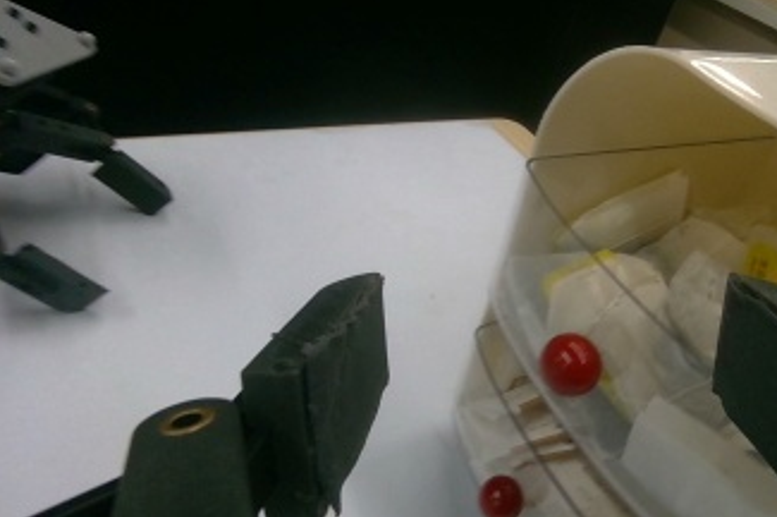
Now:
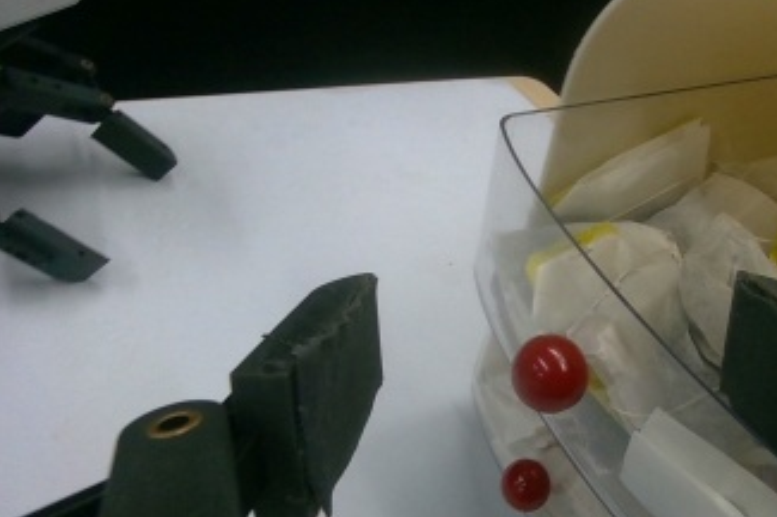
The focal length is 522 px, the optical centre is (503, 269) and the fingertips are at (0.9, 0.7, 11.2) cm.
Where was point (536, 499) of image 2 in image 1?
[510, 512]
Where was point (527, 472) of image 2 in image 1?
[502, 487]
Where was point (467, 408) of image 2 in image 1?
[447, 431]
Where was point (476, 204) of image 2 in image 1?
[458, 241]
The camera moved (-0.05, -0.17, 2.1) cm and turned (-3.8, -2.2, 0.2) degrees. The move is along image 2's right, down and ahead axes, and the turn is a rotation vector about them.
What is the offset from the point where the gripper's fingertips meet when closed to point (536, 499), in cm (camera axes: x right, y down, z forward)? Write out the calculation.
Same point in image 1: (510, 512)
Lens distortion: small
Corrected for the turn = (510, 512) rotated by (3.8, 2.2, -0.2) degrees = (530, 471)
Parallax in y = 471 - 499 = -28 px
Pixels from centre = 471 - 269 = 202 px
Depth = (focal length * move down - pixels from centre * move ahead) / parallax = (522 * (-0.17) - 202 * 2.1) / (-28) = (-88.74 - 424.2) / (-28) = -512.94 / (-28) = 18.3 cm
Right of the camera = (x - centre x) * depth / focal length = (536 - 503) * 18.3 / 522 = 1.2 cm
Down from the camera = (y - centre y) * depth / focal length = (499 - 269) * 18.3 / 522 = 8.1 cm
Offset = (right, down, depth) - fingertips = (1.2, 8.1, 18.3) - (0.9, 0.7, 11.2) = (0.3, 7.4, 7.1) cm
Between the fingers? no
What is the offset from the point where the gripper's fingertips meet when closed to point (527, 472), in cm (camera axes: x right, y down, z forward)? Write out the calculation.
Same point in image 1: (502, 487)
Lens distortion: small
Corrected for the turn = (502, 487) rotated by (3.8, 2.2, -0.2) degrees = (523, 447)
Parallax in y = 447 - 472 = -25 px
Pixels from centre = 447 - 269 = 178 px
Depth = (focal length * move down - pixels from centre * move ahead) / parallax = (522 * (-0.17) - 178 * 2.1) / (-25) = (-88.74 - 373.8) / (-25) = -462.54 / (-25) = 18.5 cm
Right of the camera = (x - centre x) * depth / focal length = (527 - 503) * 18.5 / 522 = 0.9 cm
Down from the camera = (y - centre y) * depth / focal length = (472 - 269) * 18.5 / 522 = 7.2 cm
Offset = (right, down, depth) - fingertips = (0.9, 7.2, 18.5) - (0.9, 0.7, 11.2) = (0.0, 6.5, 7.3) cm
Between the fingers? no
